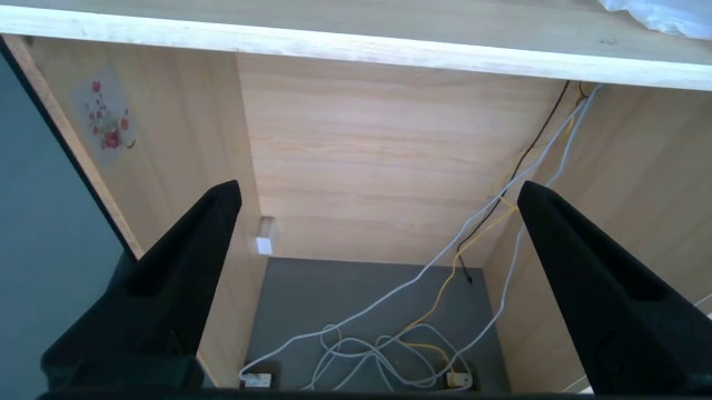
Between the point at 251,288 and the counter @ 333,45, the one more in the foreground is the counter @ 333,45.
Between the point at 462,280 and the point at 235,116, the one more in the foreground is the point at 235,116.
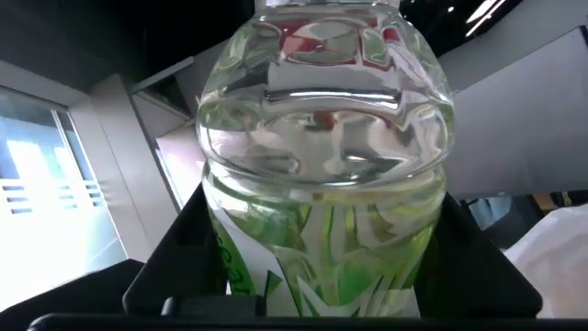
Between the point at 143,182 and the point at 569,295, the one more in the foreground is the point at 569,295.
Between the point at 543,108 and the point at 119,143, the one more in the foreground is the point at 543,108.
